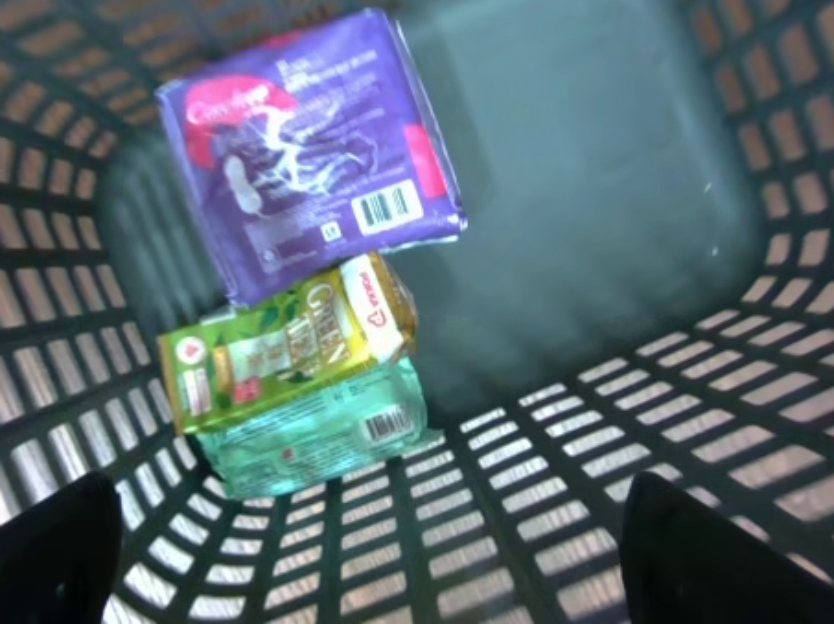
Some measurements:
Would going 10 cm forward take the gripper's fingertips beyond the purple packet near (299, 124)?

no

Which vertical direction in the image is the purple packet near (299, 124) from the mint-green packet near (352, 424)? Answer up or down.

up

Seen in this image, does the gripper lie right or left of the purple packet near (299, 124)?

right

